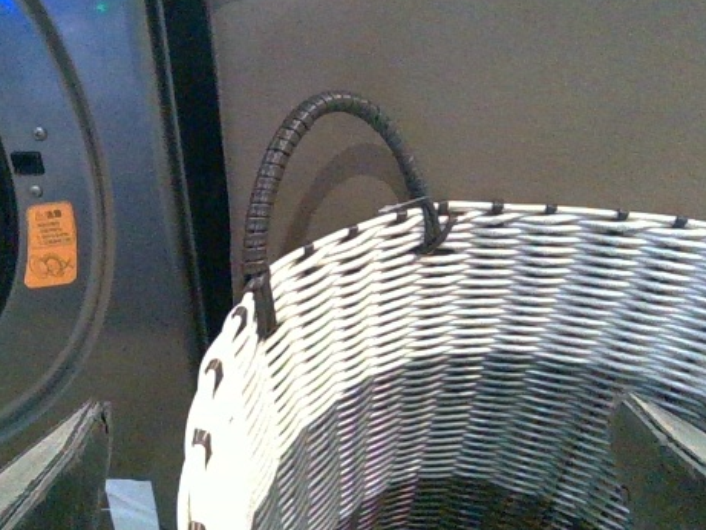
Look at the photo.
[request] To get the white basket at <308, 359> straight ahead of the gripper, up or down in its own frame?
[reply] down
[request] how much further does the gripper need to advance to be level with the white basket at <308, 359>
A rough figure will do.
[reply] 22 cm
